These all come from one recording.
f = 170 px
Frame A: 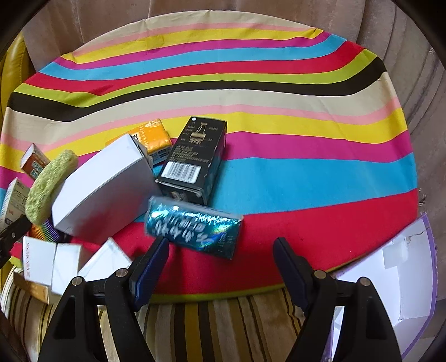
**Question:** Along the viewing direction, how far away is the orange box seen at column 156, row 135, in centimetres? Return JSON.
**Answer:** {"value_cm": 16.3}

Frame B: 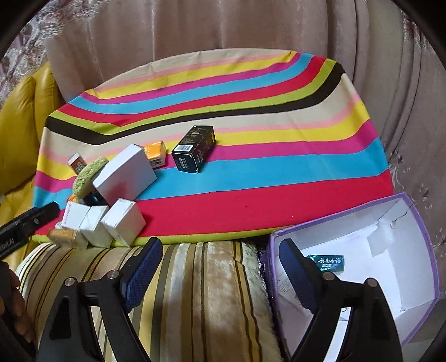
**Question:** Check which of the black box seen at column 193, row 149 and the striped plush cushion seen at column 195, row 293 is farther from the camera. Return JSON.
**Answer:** {"value": "black box"}

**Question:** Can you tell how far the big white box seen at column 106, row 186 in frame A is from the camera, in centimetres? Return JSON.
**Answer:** {"value_cm": 9.4}

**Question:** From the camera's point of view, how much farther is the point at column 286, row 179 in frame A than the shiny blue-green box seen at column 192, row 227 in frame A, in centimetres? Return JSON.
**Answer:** {"value_cm": 5.6}

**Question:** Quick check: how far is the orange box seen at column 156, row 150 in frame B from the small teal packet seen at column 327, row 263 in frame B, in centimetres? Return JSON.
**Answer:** {"value_cm": 34.3}

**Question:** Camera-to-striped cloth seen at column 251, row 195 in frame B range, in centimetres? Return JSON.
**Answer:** {"value_cm": 22.6}

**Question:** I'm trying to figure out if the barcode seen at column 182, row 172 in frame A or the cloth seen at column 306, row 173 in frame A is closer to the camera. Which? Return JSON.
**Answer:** {"value": "barcode"}

